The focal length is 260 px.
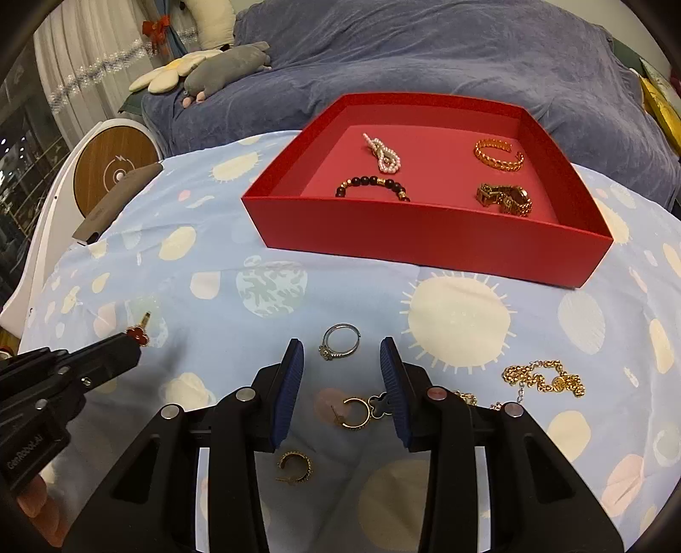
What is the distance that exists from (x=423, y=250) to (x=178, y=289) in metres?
0.184

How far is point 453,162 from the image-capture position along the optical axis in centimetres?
23.2

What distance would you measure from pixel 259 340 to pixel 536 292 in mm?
178

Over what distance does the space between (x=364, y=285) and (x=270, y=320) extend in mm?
61

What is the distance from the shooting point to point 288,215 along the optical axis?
0.526ft

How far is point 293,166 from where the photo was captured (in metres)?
0.213

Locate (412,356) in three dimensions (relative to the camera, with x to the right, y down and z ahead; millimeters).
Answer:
(38, 42, 130)

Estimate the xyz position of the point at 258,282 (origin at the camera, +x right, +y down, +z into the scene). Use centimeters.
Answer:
(-5.5, 0.4, 16.9)

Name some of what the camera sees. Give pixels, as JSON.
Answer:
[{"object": "silver ring", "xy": [340, 340]}]

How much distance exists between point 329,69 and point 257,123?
1.051ft

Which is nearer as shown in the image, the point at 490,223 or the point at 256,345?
the point at 490,223

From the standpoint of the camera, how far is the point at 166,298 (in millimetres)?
180

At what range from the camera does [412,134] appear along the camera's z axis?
279 mm

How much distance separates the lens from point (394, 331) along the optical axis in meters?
0.140

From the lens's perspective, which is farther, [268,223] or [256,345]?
[268,223]

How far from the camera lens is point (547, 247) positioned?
11.3 centimetres

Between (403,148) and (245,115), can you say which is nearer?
(403,148)

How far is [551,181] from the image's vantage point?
170 mm
